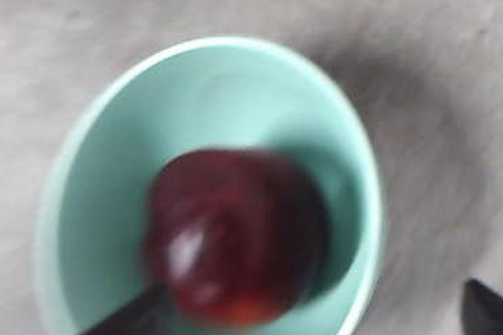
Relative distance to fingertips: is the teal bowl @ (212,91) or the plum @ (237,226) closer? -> the plum
